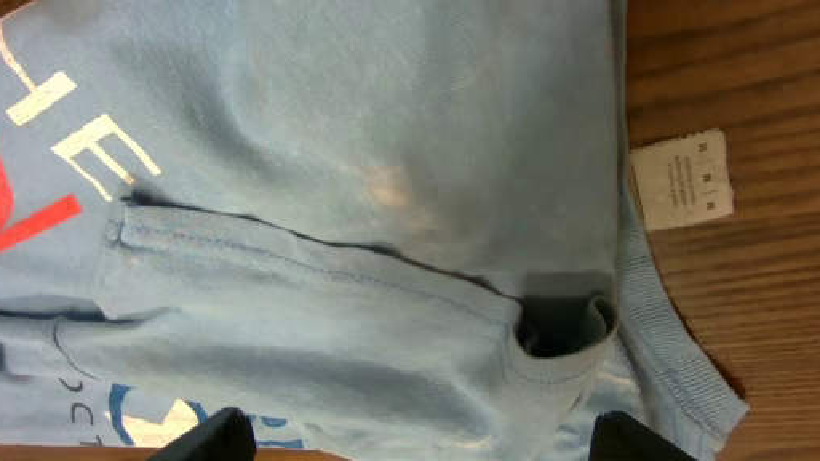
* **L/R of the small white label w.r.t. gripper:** right
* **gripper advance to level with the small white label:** 0.065 m
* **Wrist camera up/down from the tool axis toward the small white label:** up
